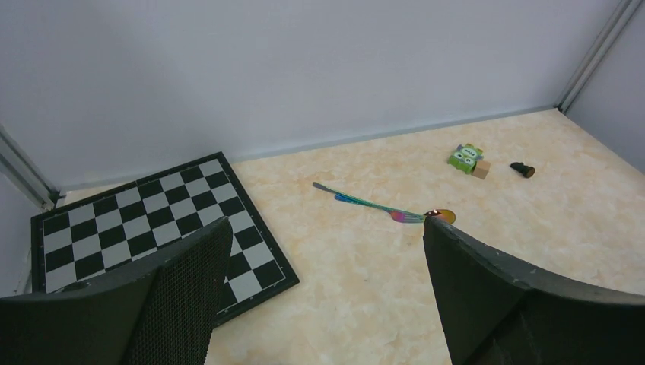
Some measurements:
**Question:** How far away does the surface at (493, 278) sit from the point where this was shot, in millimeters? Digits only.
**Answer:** 86

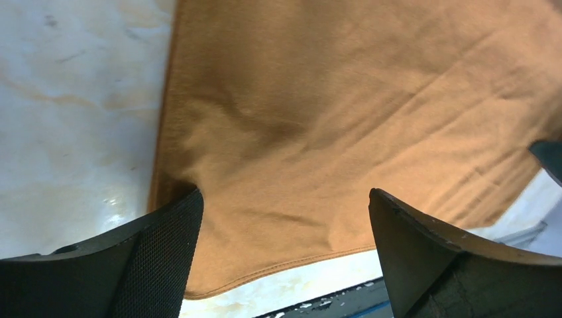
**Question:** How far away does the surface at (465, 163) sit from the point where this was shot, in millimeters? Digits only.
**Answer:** 284

